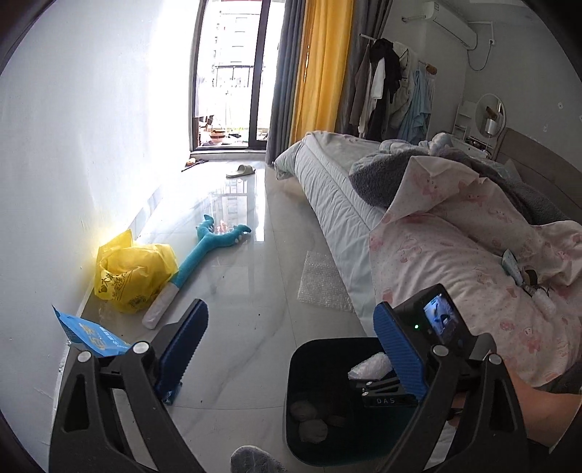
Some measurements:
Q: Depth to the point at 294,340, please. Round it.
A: 64 cm.
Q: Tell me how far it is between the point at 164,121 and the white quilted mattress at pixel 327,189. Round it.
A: 123 cm.
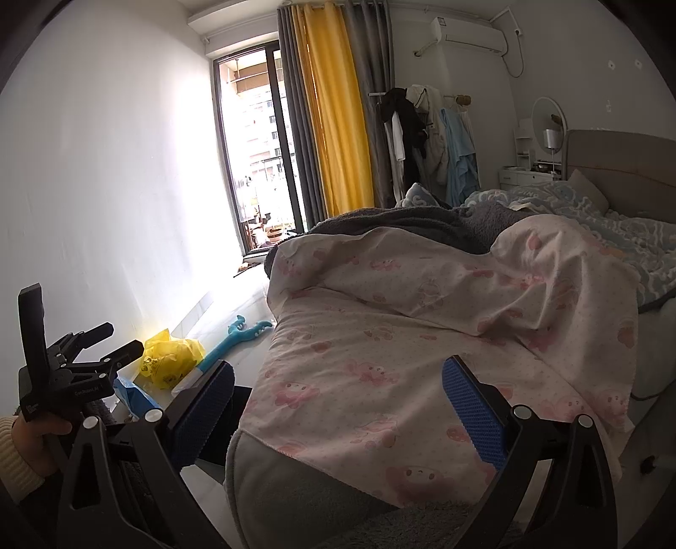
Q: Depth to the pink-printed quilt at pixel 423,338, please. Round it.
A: 40 cm.
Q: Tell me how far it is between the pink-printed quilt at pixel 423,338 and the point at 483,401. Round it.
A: 33 cm.
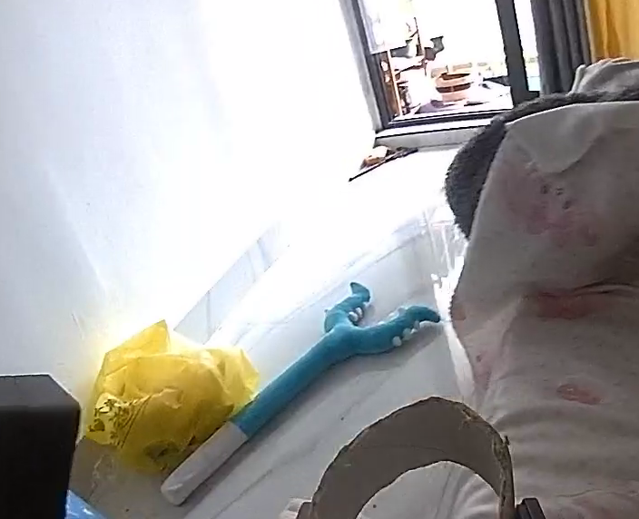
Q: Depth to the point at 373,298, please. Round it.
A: 131 cm.
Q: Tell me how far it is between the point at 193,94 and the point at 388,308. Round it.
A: 75 cm.
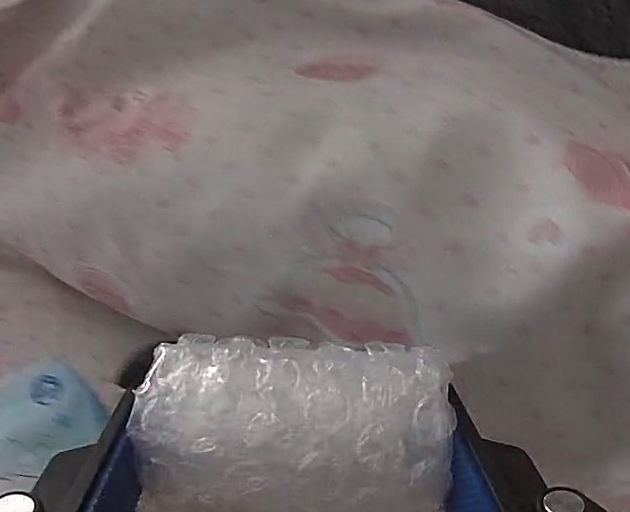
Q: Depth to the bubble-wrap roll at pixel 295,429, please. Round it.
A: 10 cm.
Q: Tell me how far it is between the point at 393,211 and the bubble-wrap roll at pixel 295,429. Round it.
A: 7 cm.
